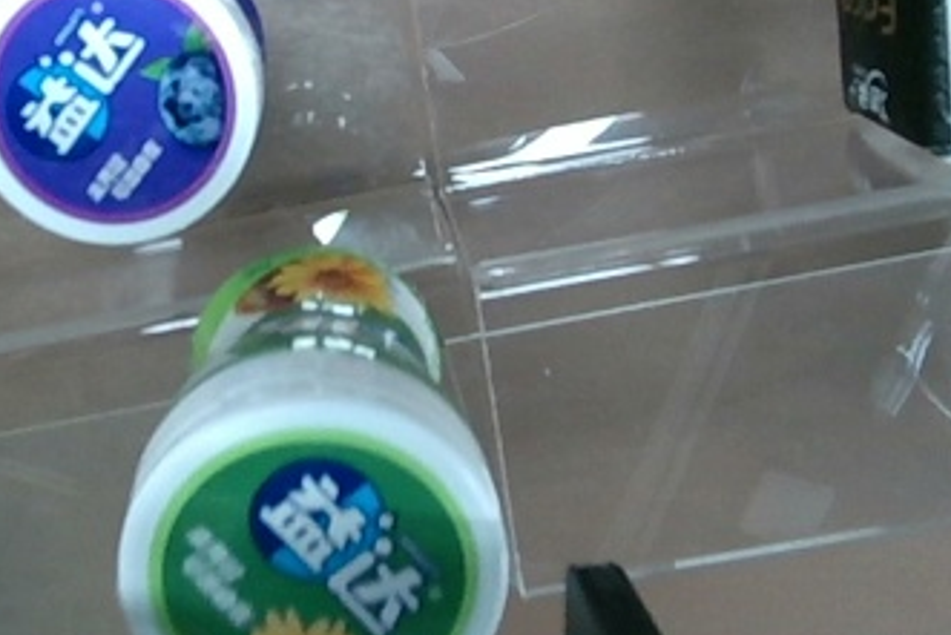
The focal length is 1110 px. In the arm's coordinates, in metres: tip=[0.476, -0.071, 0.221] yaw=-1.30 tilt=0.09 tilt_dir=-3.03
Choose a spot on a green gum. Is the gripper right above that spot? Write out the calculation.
Green gum: at (317, 532)
Going straight down, the gripper lands at: (250, 577)
Gap right in the image: about 0.009 m
Gap up in the image: about 0.008 m
Image right, in the arm's axes = (cos(yaw), sin(yaw)) = (cos(-1.30), sin(-1.30)) = (0.267, -0.964)
Image up, in the arm's axes = (-sin(yaw), cos(yaw)) = (0.964, 0.267)
Move = gap right * image right + gap up * image up = 0.009 * (0.267, -0.964) + 0.008 * (0.964, 0.267) = (0.010, -0.007) m
Target = tip + move = (0.476, -0.071) + (0.010, -0.007) = (0.486, -0.078) m
Length of the move = sqrt(0.010^2 + (-0.007)^2) = 0.012 m
Lined up (within 0.02 m)? 0.012 < 0.02, so yes
